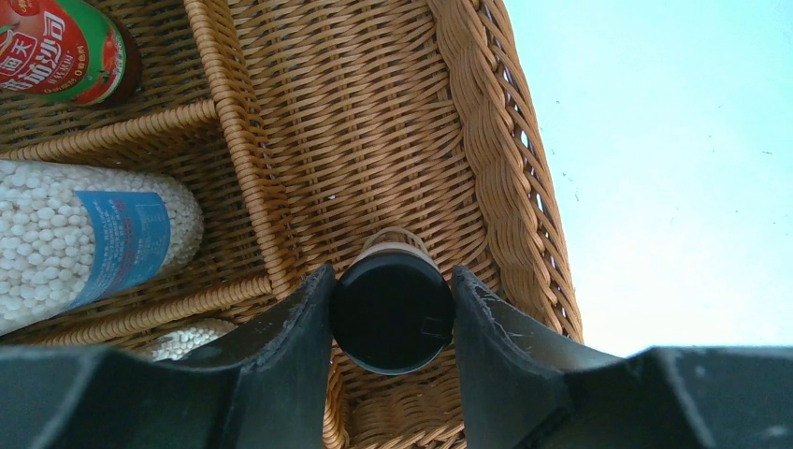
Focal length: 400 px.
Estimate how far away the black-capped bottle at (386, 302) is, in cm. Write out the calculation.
True span ≈ 4.1 cm
Endpoints: (357, 257), (426, 365)
Span in the image = √((426 - 357)² + (365 - 257)²) = 128 px
Depth = focal length × true span / span in the image = 400 × 4.1 / 128 = 12.8 cm
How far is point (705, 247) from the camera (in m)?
0.25
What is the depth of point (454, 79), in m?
0.22
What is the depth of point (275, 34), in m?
0.23
